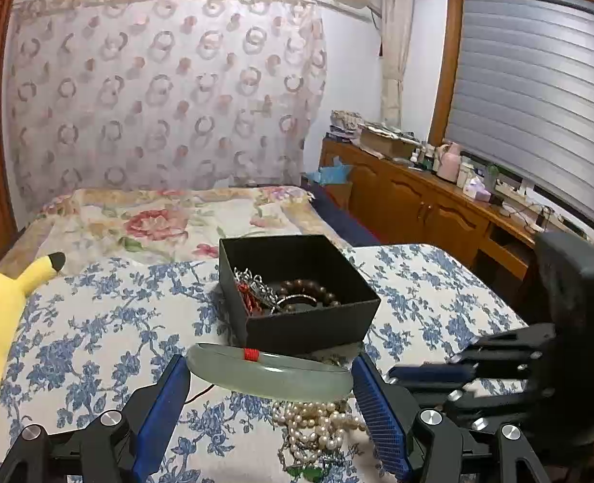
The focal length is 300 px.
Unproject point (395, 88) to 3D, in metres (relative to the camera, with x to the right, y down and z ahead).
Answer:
(0.775, -1.205, 2.009)

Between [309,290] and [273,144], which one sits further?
[273,144]

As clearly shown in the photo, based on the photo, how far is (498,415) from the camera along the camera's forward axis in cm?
11.2

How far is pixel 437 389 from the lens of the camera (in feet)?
0.495

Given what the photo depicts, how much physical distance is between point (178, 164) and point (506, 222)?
6.717ft

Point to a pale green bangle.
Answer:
(268,372)

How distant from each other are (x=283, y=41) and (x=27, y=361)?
2.320m

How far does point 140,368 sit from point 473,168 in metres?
1.855

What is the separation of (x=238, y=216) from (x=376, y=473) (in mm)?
1152

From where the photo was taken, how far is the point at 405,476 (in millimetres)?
55

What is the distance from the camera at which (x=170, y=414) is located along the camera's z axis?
0.081 metres

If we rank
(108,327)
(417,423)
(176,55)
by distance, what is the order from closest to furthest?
(417,423), (108,327), (176,55)

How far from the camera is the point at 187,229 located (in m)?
1.062

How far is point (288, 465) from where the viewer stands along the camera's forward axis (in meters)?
0.165

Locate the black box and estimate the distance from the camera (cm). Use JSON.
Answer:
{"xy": [299, 293], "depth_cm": 34.2}

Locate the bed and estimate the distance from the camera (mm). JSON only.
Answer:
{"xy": [89, 331], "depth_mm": 231}

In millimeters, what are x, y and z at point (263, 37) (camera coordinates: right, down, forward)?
(-198, -1500, 1775)

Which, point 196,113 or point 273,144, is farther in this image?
point 273,144

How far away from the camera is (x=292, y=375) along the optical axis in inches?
3.47

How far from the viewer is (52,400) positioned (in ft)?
0.505
